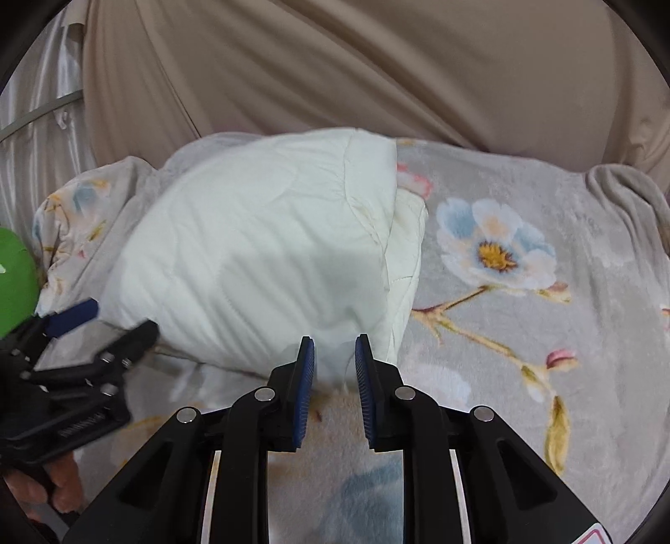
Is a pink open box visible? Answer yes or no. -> No.
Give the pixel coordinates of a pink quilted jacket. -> Not in frame.
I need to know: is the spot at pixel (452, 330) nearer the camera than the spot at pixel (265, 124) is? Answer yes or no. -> Yes.
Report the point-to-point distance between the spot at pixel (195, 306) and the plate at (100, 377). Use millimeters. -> Not in the image.
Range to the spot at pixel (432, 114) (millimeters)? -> 376 millimeters.
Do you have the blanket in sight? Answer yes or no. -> Yes.
